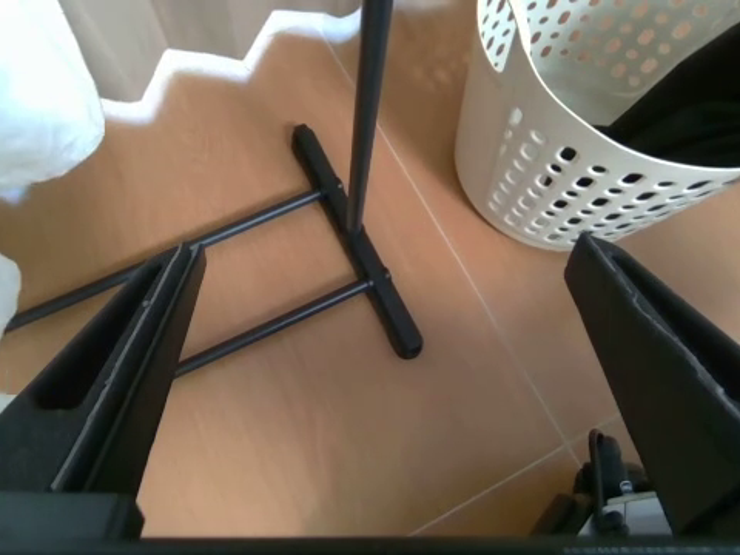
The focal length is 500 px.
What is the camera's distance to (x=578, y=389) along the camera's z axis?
2.485ft

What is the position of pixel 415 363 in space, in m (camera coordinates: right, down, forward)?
(0.066, 0.126, 0.752)

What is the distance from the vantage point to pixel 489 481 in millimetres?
709

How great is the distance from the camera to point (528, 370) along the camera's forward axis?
76.1 cm

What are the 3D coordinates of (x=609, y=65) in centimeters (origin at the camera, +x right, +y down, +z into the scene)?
(39.0, -34.7, 84.0)

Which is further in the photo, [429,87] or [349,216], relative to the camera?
[429,87]

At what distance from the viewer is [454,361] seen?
0.756 meters

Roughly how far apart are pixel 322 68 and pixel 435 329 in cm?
50.9

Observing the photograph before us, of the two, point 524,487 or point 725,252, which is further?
point 725,252

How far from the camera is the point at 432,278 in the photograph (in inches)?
31.28

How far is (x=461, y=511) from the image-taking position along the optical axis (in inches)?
27.34

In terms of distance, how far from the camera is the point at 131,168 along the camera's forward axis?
81.7cm

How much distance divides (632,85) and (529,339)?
45.3cm

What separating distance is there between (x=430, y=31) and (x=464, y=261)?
1.509 ft

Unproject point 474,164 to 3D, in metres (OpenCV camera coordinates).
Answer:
(0.147, -0.161, 0.728)

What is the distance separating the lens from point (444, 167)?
2.817 ft

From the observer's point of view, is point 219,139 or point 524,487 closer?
point 524,487

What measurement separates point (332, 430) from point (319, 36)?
69.6 cm

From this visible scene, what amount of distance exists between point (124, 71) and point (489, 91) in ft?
1.852

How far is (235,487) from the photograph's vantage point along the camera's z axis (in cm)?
68.1

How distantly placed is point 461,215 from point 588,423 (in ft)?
1.198
